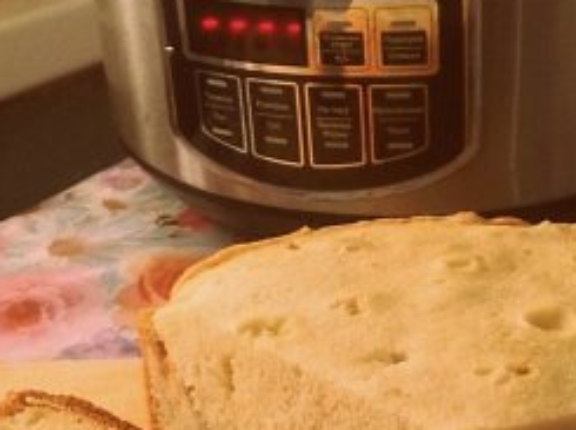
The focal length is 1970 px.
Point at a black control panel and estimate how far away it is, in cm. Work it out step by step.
Position in the image: (318, 52)
Edge pixels: (163, 17), (466, 88)
Apparent size = √((466 - 163)² + (88 - 17)²) = 311 px
Actual size ≈ 11.8 cm
Depth = focal length × actual size / apparent size = 1970 × 11.8 / 311 = 74.7 cm
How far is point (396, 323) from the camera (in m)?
0.65
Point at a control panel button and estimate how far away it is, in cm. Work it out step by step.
Position in the image: (276, 121)
Edge pixels: (266, 81), (285, 163)
Apparent size = √((285 - 266)² + (163 - 81)²) = 84 px
Actual size ≈ 3.3 cm
Depth = focal length × actual size / apparent size = 1970 × 3.3 / 84 = 77.4 cm
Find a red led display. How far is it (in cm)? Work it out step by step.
Position in the image: (245, 31)
Edge pixels: (184, 19), (304, 43)
Apparent size = √((304 - 184)² + (43 - 19)²) = 122 px
Actual size ≈ 4.7 cm
Depth = focal length × actual size / apparent size = 1970 × 4.7 / 122 = 75.9 cm
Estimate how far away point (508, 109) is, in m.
0.75
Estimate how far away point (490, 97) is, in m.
0.75
